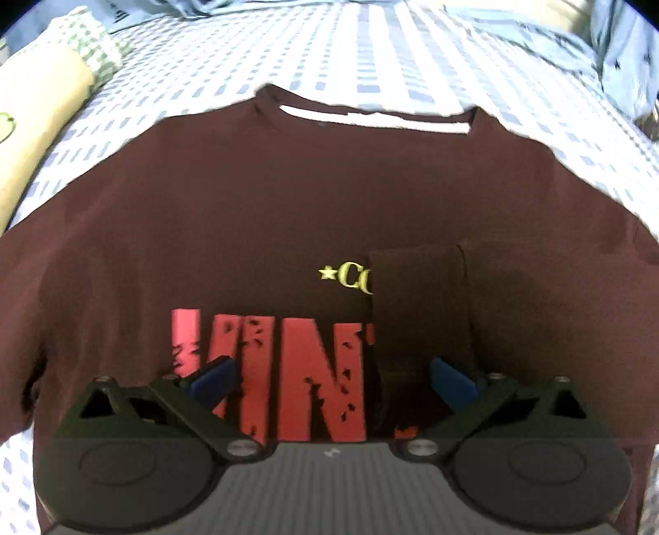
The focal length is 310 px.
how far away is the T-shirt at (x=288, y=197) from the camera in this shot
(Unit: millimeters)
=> 211
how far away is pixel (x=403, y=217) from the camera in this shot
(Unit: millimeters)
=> 208
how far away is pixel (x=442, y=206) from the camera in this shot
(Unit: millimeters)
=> 214
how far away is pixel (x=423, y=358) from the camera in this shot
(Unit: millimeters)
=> 165
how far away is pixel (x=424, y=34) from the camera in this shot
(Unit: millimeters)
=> 431
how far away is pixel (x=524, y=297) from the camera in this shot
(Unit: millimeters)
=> 185
